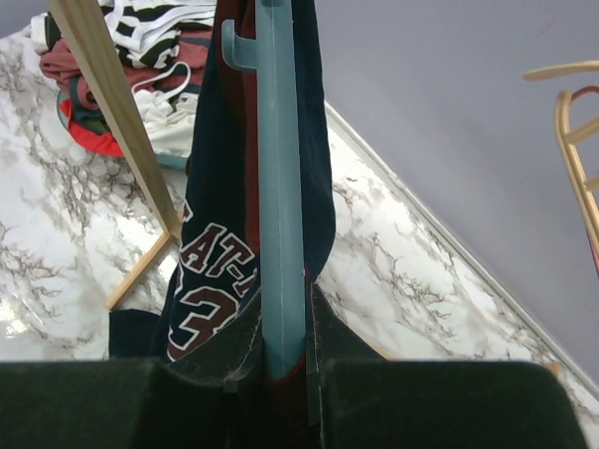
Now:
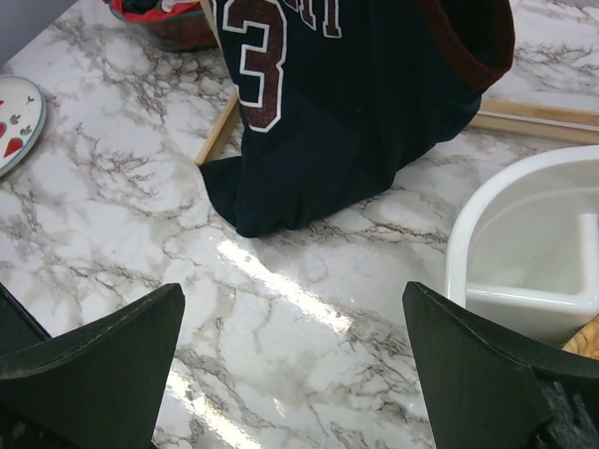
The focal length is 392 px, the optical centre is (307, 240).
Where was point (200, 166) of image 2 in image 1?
[110, 311]
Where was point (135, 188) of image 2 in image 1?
[37, 301]
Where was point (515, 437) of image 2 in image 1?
on the gripper
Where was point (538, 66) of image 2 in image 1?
[406, 299]
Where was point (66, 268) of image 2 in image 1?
out of view
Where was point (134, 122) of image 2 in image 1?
[53, 222]
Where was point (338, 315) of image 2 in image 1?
out of view
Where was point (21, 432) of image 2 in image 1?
on the gripper
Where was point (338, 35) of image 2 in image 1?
hidden
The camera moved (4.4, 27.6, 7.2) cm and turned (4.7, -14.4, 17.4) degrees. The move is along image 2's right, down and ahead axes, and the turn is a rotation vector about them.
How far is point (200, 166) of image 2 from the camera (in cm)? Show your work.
In image 1: (110, 311)
Lens distortion: small
Without the rotation = (110, 311) rotated by (-4.7, 14.4, -17.4) degrees = (250, 376)
Disparity in y = 376 - 166 = 210 px
Pixels from centre = 376 - 240 = 136 px
Depth = (focal length * move down - pixels from centre * move ahead) / disparity = (392 * 27.6 - 136 * 7.2) / 210 = (10819.2 - 979.2) / 210 = 9840 / 210 = 46.9 cm
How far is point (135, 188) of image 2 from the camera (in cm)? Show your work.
In image 1: (37, 301)
Lens distortion: small
Without the rotation = (37, 301) rotated by (-4.7, 14.4, -17.4) degrees = (189, 382)
Disparity in y = 382 - 188 = 194 px
Pixels from centre = 382 - 240 = 142 px
Depth = (focal length * move down - pixels from centre * move ahead) / disparity = (392 * 27.6 - 142 * 7.2) / 194 = (10819.2 - 1022.4) / 194 = 9796.8 / 194 = 50.5 cm
